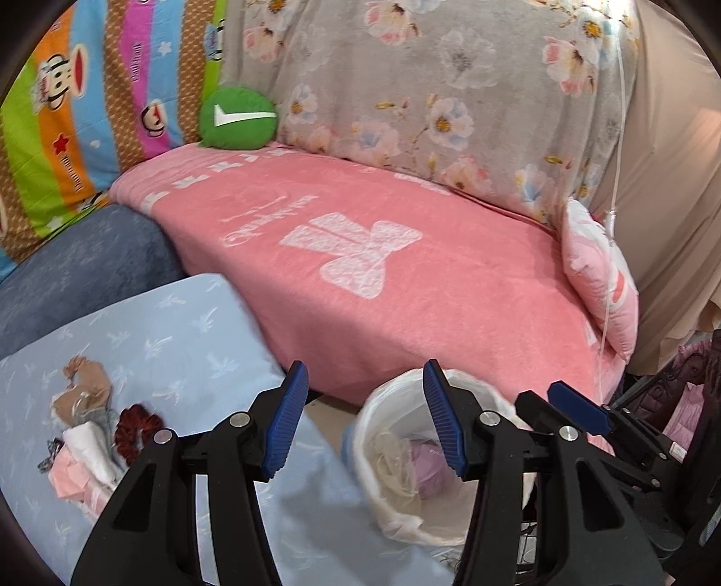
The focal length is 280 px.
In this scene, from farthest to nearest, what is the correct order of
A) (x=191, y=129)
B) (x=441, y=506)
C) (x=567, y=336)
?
(x=191, y=129) > (x=567, y=336) > (x=441, y=506)

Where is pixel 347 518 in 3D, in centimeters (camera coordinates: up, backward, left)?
(-23.8, -22.4, 2.0)

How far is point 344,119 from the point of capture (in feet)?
2.852

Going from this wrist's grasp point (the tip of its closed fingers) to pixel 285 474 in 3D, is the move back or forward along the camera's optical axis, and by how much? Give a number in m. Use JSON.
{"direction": "forward", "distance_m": 0.120}

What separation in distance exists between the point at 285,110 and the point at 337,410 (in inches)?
43.49

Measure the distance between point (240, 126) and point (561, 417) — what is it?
1.246 m

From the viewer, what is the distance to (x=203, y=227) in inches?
19.58

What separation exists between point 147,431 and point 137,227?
59.7cm

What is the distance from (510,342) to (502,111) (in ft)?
2.259

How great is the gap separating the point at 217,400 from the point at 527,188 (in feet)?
3.161

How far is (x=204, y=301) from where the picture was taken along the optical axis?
1.350 feet

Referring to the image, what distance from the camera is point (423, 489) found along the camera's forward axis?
390 millimetres

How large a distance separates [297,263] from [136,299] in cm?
31.5

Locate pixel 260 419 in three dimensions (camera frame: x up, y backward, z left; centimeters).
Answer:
(-4.2, -8.1, 3.6)

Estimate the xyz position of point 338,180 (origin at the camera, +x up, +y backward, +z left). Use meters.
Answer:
(0.336, -0.763, 0.084)

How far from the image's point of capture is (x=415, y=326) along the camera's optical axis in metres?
0.406

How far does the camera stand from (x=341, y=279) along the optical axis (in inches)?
17.47

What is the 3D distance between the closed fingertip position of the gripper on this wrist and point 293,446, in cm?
22.1

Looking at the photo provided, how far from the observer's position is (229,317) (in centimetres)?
40.0

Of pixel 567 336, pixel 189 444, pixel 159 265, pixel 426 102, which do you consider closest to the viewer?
pixel 189 444

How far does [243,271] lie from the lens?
45.8cm

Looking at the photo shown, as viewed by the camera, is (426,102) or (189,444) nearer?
(189,444)

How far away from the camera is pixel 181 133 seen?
791 mm

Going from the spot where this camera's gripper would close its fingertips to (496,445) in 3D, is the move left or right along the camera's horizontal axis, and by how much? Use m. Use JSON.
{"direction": "right", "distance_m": 0.038}

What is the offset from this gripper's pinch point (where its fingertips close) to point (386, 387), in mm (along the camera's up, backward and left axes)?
(-83, -207, -25)

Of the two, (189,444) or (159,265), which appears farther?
(159,265)
